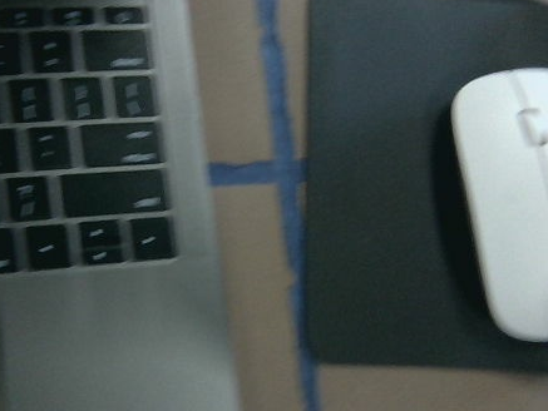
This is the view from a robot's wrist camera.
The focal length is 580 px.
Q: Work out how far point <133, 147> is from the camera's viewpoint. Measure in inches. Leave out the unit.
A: 8.7
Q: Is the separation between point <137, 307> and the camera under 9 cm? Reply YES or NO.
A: NO.
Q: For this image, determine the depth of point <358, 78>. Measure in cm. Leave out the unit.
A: 25.1
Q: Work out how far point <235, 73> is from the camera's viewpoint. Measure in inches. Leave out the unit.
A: 9.4
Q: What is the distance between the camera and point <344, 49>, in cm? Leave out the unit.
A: 25.0
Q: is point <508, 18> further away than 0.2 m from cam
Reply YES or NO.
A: YES.
